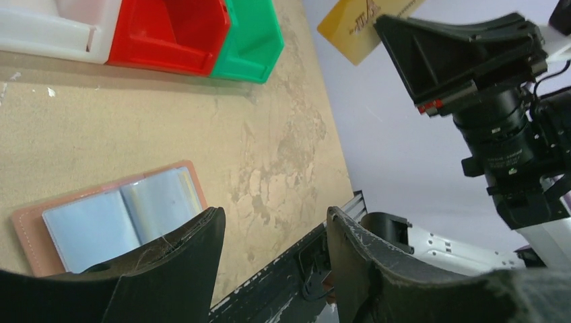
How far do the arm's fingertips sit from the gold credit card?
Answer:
19 cm
